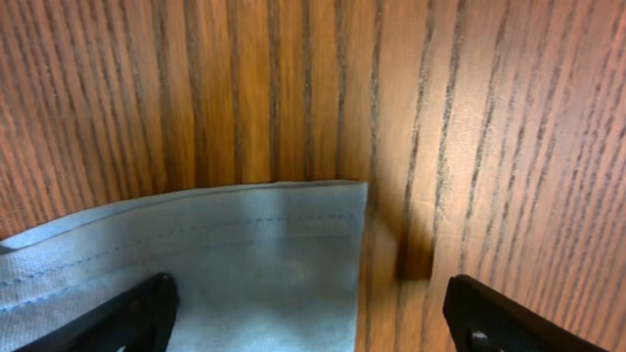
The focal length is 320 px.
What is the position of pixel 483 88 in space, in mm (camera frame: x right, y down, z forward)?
(47, -24, 86)

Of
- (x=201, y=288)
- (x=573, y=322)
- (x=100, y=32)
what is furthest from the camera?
(x=573, y=322)

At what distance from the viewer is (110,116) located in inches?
3.15

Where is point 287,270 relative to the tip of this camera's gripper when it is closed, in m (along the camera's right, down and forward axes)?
(-0.007, -0.005, 0.004)

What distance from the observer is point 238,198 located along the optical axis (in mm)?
90

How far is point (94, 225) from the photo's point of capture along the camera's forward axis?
8.8cm

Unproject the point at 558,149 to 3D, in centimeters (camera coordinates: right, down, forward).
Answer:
(7.5, -0.8, 9.4)

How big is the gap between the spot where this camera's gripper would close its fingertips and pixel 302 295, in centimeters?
0.8

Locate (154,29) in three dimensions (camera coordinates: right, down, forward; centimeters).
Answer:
(-3.7, -3.4, 7.5)

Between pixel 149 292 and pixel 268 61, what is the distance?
66mm

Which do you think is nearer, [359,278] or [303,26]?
[303,26]

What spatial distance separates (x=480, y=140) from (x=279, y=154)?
0.058 meters

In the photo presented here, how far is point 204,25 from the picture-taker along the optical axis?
0.075m

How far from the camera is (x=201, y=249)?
93 millimetres

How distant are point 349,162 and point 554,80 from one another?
2.42 inches

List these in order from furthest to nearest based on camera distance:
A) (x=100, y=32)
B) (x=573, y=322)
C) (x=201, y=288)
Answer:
(x=573, y=322)
(x=201, y=288)
(x=100, y=32)

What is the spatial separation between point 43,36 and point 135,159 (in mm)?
34

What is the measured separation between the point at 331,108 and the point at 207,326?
0.259 ft

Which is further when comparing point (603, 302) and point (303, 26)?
point (603, 302)

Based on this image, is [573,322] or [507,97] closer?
[507,97]

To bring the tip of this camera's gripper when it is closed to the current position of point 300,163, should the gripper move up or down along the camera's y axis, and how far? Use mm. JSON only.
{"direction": "up", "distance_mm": 38}

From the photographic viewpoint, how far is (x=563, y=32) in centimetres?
8.3

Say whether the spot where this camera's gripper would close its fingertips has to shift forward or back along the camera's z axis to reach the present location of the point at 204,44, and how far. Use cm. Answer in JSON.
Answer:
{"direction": "back", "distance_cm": 1.8}

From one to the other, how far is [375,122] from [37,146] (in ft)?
0.292

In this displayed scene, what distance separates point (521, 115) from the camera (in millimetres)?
90

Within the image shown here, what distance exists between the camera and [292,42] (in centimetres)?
7.8

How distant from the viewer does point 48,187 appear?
0.277ft
